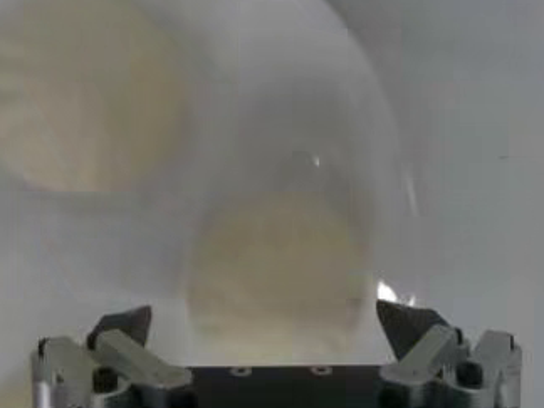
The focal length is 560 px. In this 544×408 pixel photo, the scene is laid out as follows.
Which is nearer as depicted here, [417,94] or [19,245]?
[19,245]

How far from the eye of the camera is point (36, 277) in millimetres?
224

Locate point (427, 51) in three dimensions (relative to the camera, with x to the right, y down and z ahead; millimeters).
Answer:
(75, -75, 273)

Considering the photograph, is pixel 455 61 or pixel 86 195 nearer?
pixel 86 195

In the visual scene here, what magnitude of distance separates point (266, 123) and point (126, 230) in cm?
7.7

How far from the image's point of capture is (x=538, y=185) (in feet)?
0.99

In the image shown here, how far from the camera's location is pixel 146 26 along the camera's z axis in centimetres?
22.5

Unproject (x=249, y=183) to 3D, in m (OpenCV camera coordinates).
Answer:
(-0.011, -0.009, 0.247)

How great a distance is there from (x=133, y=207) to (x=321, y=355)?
116 millimetres

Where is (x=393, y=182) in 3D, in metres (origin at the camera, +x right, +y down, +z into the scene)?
(0.058, -0.011, 0.270)

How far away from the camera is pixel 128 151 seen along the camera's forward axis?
230 millimetres

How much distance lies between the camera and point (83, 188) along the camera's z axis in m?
0.23

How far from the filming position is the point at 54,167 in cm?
22.1

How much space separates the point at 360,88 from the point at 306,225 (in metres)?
0.07

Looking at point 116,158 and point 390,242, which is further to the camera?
point 390,242

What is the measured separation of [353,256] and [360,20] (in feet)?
0.36

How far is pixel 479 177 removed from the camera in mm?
289

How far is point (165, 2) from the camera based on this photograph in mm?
226

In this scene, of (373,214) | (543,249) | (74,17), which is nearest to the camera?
(74,17)

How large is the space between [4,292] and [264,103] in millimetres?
135

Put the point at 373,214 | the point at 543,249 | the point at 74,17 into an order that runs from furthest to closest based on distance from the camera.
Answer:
the point at 543,249 → the point at 373,214 → the point at 74,17

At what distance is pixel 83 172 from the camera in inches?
8.85

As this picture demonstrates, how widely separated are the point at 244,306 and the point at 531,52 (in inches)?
7.82
